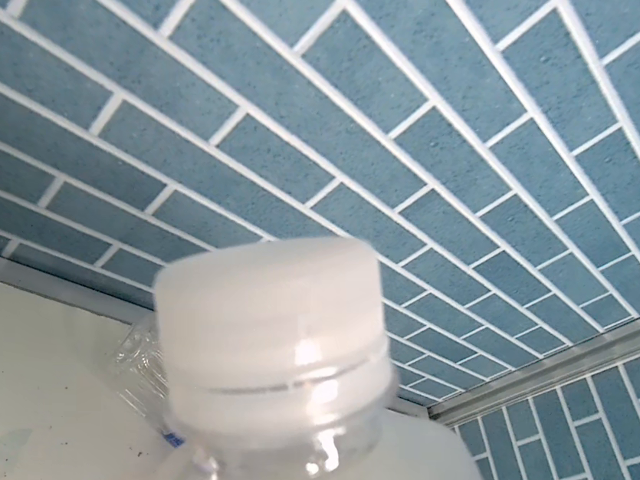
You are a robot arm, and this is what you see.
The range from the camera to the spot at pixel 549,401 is 724 millimetres.
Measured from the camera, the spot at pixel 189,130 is 348 millimetres away.
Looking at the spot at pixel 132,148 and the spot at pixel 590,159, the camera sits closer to the spot at pixel 132,148.
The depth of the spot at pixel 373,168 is 397 millimetres.
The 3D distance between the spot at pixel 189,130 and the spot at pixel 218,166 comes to 35 millimetres.
